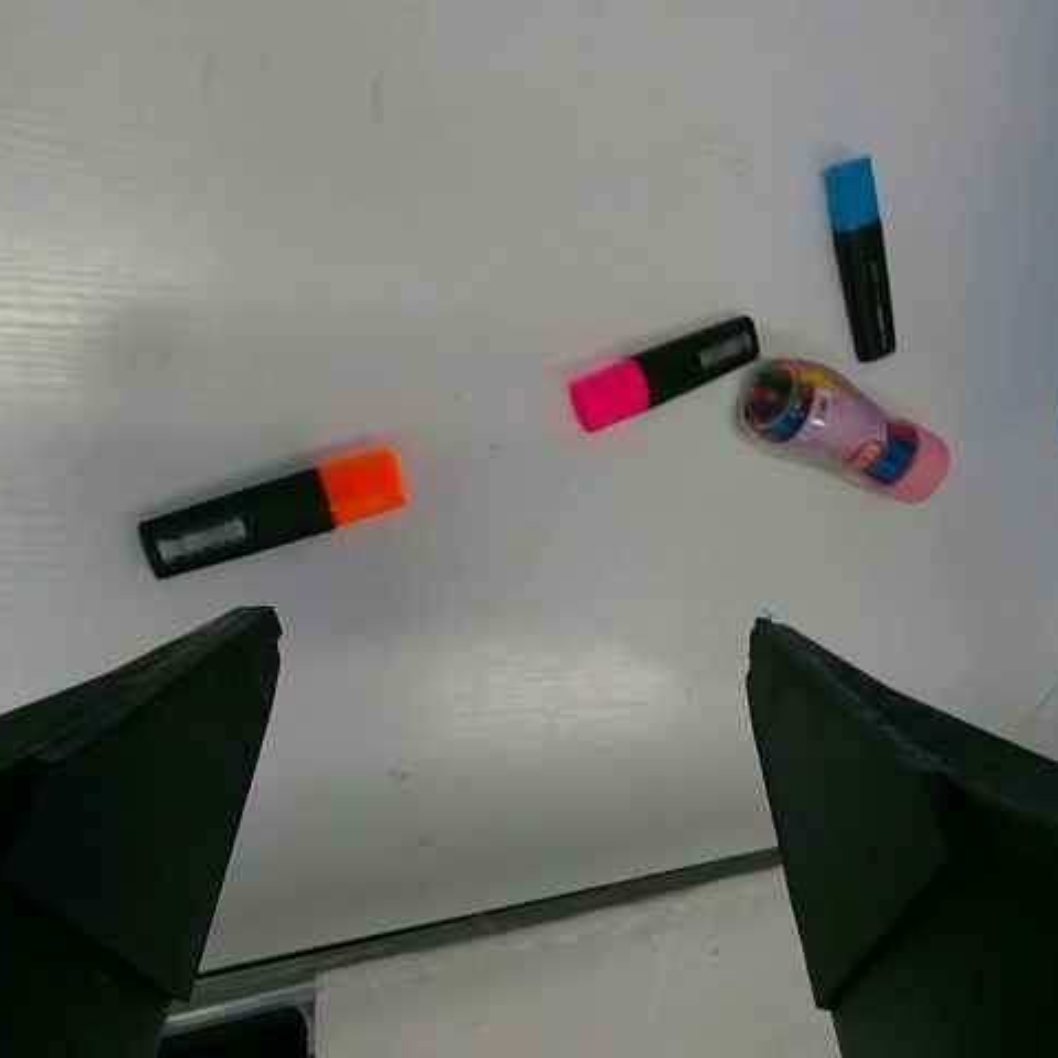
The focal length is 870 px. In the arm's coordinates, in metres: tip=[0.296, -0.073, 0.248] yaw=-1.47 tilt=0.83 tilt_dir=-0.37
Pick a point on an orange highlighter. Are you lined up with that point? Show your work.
Orange highlighter: at (349, 490)
Where the gripper would land, going straight down: (284, 493)
Offset right in the image ~ 0.026 m
Offset up in the image ~ 0.000 m
Image right, in the arm's axes = (cos(yaw), sin(yaw)) = (cos(-1.47), sin(-1.47)) = (0.101, -0.995)
Image up, in the arm's axes = (-sin(yaw), cos(yaw)) = (0.995, 0.101)
Move = offset right * image right + offset up * image up = 0.026 * (0.101, -0.995) + 0.000 * (0.995, 0.101) = (0.003, -0.026) m
Target = tip + move = (0.296, -0.073) + (0.003, -0.026) = (0.299, -0.099) m
Length of the move = sqrt(0.003**2 + (-0.026)**2) = 0.026 m
Lined up (within 0.02 m)? 0.026 >= 0.02, so no
